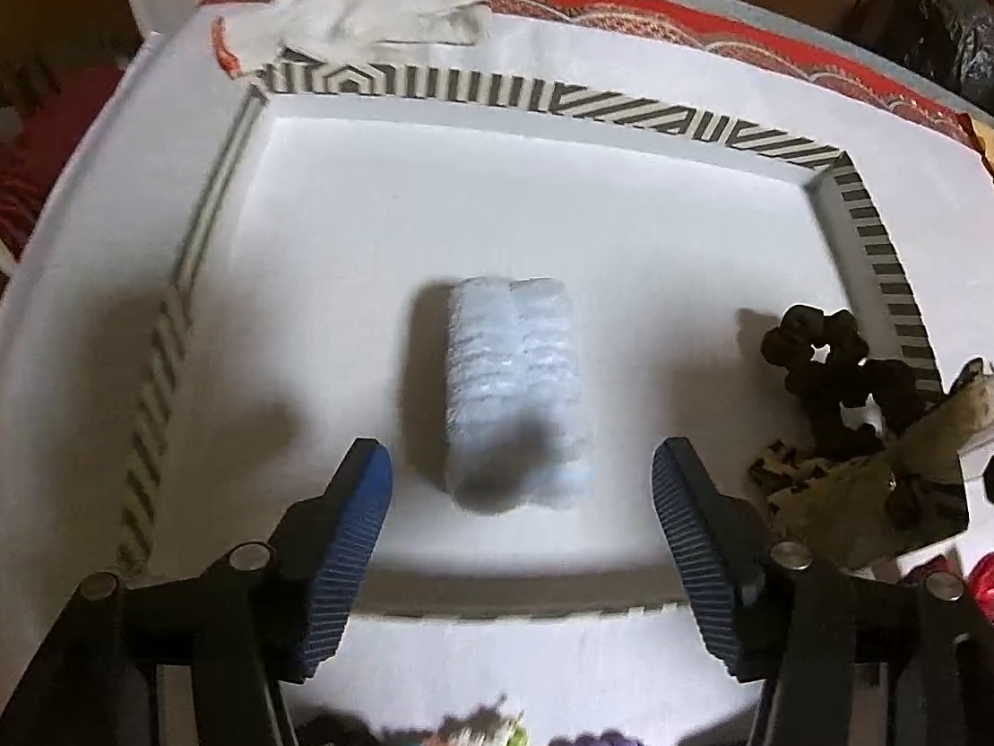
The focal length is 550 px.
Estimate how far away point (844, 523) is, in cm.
17.9
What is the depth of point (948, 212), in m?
0.36
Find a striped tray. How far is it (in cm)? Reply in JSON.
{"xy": [551, 100], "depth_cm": 25.9}
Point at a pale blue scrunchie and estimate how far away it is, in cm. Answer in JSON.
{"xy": [515, 392], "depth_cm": 16.6}
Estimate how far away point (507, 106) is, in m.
0.26
